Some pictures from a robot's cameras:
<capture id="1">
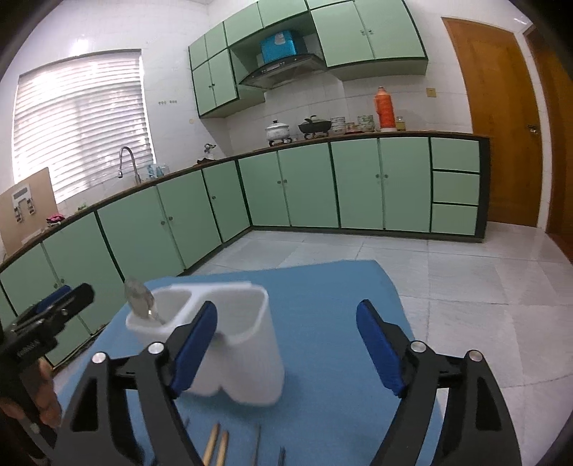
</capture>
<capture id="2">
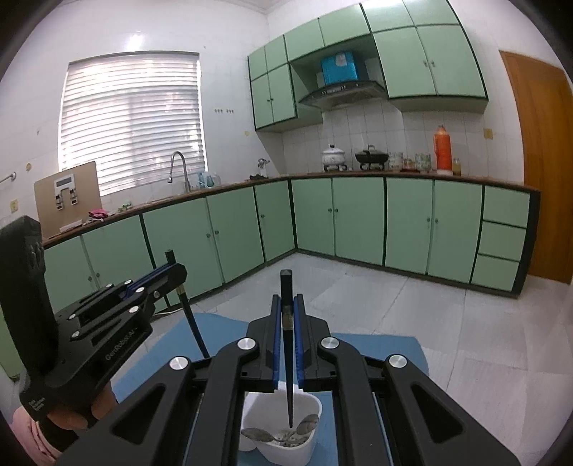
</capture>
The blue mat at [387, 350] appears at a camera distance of 1.2 feet.
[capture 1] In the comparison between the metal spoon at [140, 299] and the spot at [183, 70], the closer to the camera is the metal spoon at [140, 299].
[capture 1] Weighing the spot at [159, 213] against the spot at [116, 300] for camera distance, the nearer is the spot at [116, 300].
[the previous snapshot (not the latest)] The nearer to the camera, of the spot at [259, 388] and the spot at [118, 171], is the spot at [259, 388].
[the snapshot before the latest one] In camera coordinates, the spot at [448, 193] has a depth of 3.7 feet.
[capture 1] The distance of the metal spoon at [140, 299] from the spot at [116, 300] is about 4.4 feet.
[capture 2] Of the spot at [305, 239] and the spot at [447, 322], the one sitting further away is the spot at [305, 239].
